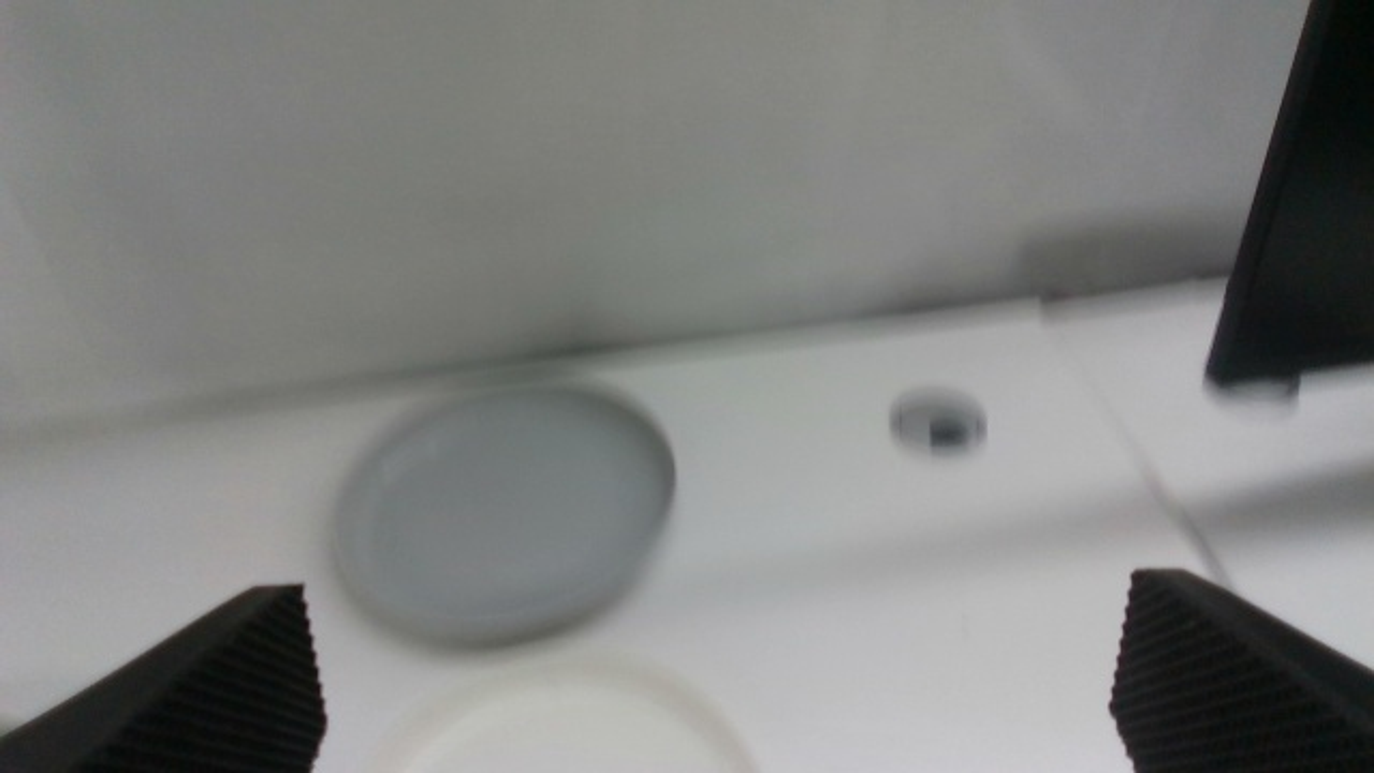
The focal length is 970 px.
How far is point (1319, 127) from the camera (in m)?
0.40
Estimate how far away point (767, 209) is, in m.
0.62
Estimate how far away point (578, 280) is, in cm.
63.2
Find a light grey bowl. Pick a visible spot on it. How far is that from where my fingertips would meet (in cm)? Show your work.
Where the fingertips would meet: pixel (741, 643), depth ≈ 11.9 cm
Light grey bowl: pixel (503, 505), depth ≈ 53.4 cm
Ahead = object depth - fingertip depth = 53.4 - 11.9 = 41.5 cm
Right of the fingertips ≈ -10.8 cm
Down from the fingertips ≈ 3.5 cm
Total distance = √(ahead² + right² + down²) = √(41.5² + (-10.8)² + 3.5²) = 43.0 cm
